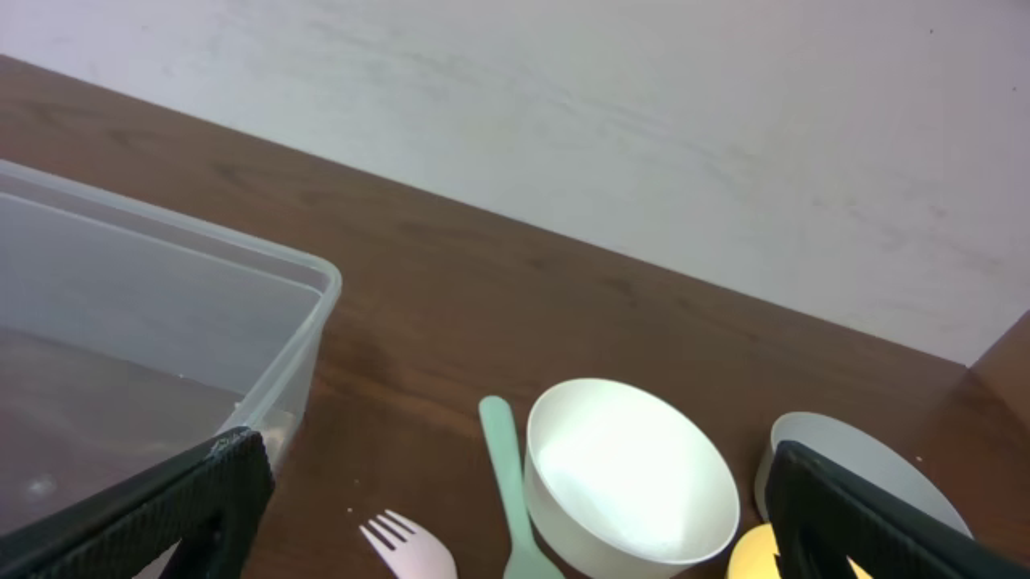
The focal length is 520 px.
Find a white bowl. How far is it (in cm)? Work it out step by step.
Position in the image: (631, 489)
Opposite edges: (525, 478), (731, 478)
Apparent size = 731 − 525 = 206 px
True size ≈ 11.6 cm
Depth = focal length × true size / apparent size = 520 × 11.6 / 206 = 29.3 cm
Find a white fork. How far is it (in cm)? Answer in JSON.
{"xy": [412, 552], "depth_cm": 24.4}
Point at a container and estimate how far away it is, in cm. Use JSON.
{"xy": [166, 311], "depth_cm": 28.4}
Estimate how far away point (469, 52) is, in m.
0.522
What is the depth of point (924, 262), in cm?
56.8
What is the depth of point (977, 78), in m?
0.481
